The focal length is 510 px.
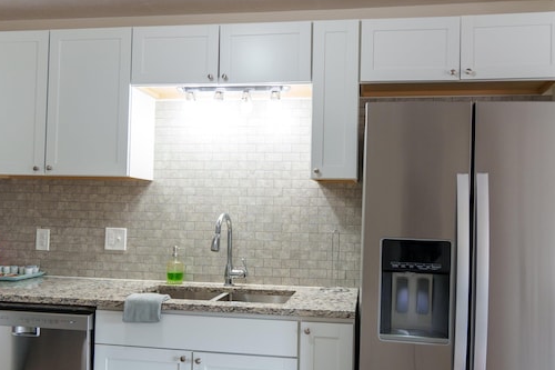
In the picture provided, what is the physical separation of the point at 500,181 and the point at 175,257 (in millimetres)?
1724

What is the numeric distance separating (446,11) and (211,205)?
1.63 meters

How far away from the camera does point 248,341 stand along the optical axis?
7.11 feet

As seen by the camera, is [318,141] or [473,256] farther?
[318,141]

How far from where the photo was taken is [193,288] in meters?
2.72

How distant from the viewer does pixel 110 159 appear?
8.64ft

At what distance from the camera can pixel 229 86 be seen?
8.45ft

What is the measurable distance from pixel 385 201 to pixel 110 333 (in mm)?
1335

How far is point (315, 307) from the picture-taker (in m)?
2.16

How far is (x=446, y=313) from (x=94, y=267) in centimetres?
199

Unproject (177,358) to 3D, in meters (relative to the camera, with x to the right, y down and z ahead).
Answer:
(-0.43, 0.75, 2.21)

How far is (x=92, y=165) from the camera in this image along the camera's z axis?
2657 mm

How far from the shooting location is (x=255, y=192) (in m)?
2.83

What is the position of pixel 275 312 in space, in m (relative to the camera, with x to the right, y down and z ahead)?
(-0.01, 0.54, 2.14)

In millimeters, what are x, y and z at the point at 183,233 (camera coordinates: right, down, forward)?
(-527, 276, 2896)

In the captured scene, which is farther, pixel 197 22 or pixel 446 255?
pixel 197 22

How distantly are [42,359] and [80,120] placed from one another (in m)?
1.17

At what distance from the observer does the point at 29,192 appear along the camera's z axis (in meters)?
3.07

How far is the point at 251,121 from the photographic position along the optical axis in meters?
2.85

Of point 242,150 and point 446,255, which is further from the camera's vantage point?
point 242,150

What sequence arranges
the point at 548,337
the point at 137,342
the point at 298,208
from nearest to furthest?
1. the point at 548,337
2. the point at 137,342
3. the point at 298,208

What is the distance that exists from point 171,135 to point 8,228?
1.15 metres

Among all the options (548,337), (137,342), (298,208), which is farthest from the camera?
(298,208)
